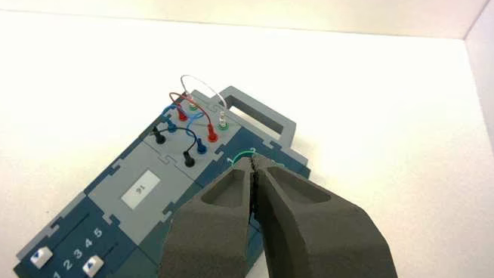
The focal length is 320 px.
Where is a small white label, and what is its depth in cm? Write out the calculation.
Location: (146, 182)
Edge pixels: (127, 204), (154, 174)
Size in pixels = √((154 − 127)² + (204 − 174)²) = 40 px
Actual size ≈ 4.9 cm
Depth = focal length × actual size ÷ size in pixels = 320 × 4.9 ÷ 40 = 39.2 cm
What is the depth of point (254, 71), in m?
0.614
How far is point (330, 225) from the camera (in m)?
0.077
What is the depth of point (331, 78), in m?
0.588
